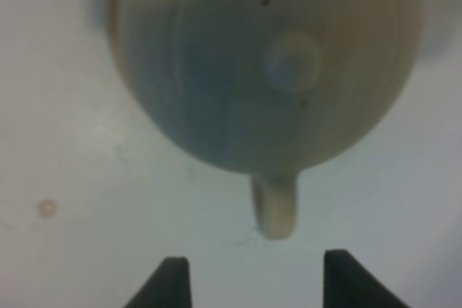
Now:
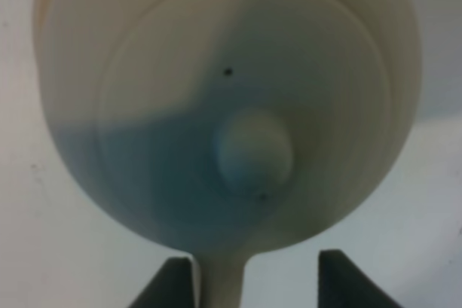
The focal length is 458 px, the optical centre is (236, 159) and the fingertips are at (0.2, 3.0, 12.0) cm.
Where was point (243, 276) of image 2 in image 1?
[296, 190]
